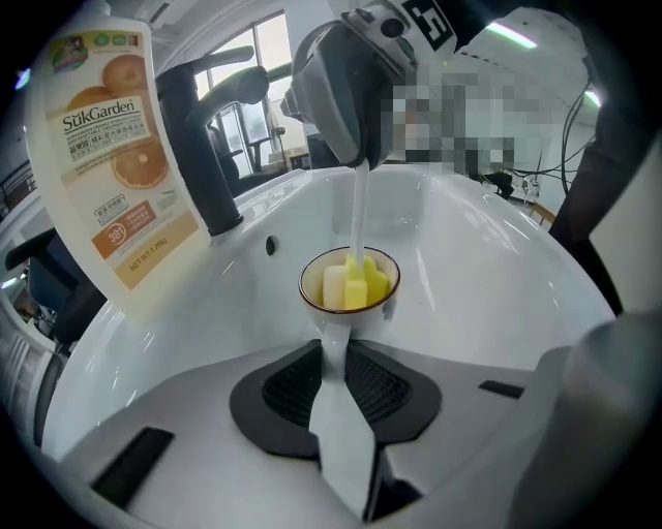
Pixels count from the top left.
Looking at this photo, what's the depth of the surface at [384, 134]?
3.8 inches
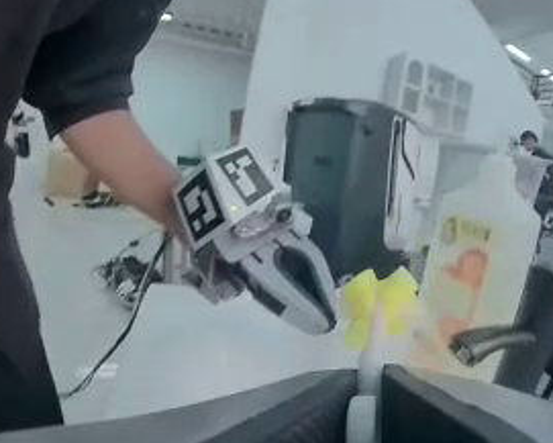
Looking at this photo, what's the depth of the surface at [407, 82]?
98.9 inches
